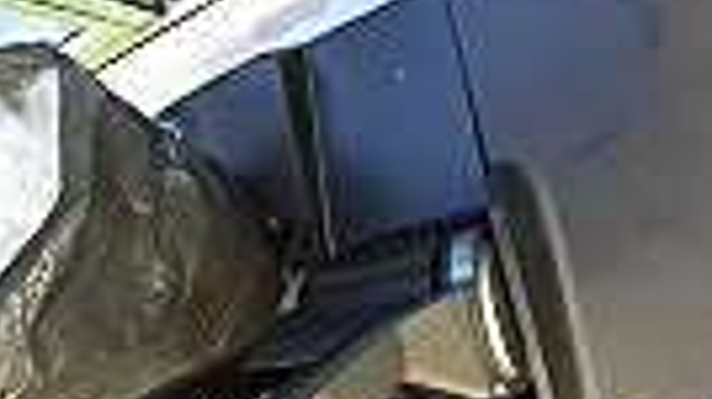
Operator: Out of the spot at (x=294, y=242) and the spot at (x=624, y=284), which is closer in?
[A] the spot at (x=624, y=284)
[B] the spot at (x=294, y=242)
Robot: [A]
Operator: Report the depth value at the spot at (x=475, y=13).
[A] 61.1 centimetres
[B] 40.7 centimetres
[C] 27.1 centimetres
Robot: [B]
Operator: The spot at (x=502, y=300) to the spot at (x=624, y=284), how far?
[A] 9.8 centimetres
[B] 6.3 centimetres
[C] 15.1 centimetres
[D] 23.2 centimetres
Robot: [A]
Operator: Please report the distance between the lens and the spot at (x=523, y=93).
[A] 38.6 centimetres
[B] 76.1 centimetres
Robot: [A]
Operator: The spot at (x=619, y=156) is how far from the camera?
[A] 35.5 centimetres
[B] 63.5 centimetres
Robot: [A]
